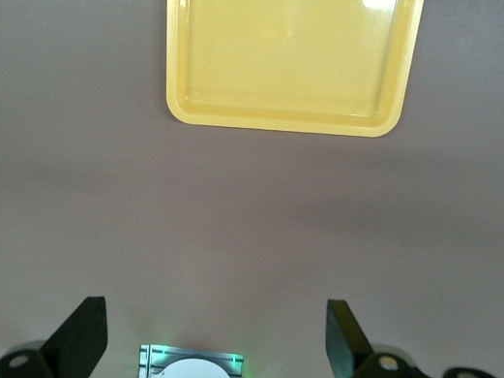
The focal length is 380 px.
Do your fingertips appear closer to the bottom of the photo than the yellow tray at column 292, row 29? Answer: Yes.
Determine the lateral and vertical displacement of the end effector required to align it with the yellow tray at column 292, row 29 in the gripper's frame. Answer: Go 8.2 cm right and 21.4 cm up.
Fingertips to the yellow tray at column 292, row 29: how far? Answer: It measures 44.6 cm.
